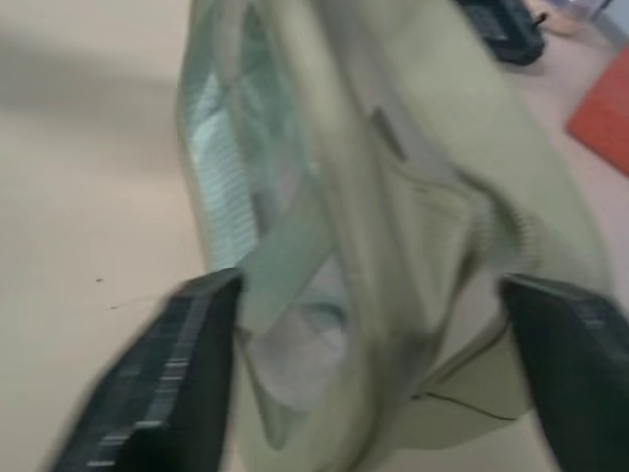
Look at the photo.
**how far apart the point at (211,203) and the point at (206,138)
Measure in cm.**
It comes to 3.0 cm.

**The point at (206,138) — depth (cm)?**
Somewhere near 23.4 cm.

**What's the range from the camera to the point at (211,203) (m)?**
About 0.235 m from the camera.

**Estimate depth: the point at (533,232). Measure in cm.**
10.8 cm.

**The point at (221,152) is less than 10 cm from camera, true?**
no

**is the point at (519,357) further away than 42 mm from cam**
yes

